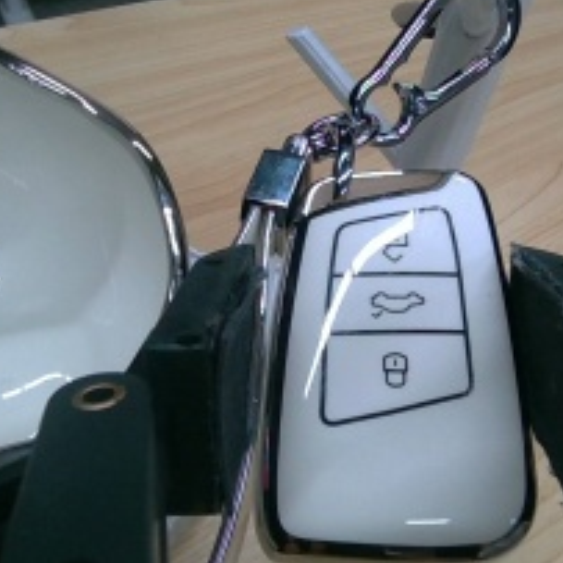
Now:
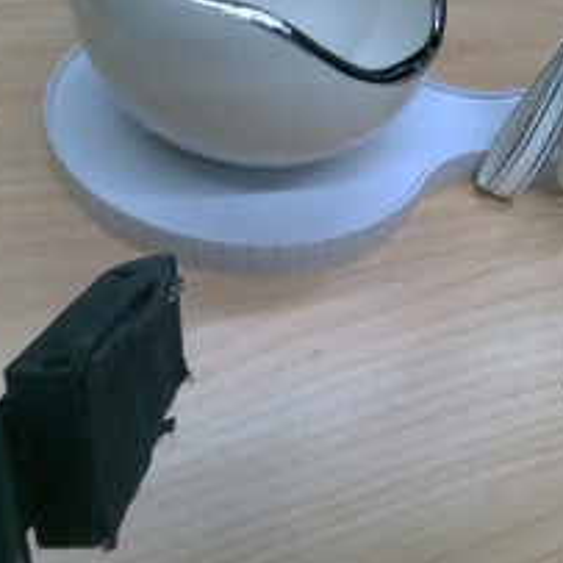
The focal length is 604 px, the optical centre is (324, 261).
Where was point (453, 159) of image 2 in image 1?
hidden
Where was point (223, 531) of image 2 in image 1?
out of view
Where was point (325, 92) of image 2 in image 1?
out of view
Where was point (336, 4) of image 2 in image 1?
[69, 221]
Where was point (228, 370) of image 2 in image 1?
out of view
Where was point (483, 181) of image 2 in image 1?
hidden
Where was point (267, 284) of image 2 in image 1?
out of view
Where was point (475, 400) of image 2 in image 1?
out of view
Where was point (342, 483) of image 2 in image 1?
out of view
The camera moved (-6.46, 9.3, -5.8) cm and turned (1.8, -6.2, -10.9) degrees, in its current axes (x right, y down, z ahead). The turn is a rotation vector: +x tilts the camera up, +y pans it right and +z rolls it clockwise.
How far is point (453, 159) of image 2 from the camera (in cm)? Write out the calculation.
In image 1: hidden, so can't triangulate
Depth by eye: about 26.8 cm
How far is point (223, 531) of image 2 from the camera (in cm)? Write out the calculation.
In image 1: out of view, so can't triangulate
Depth by eye: about 16.7 cm
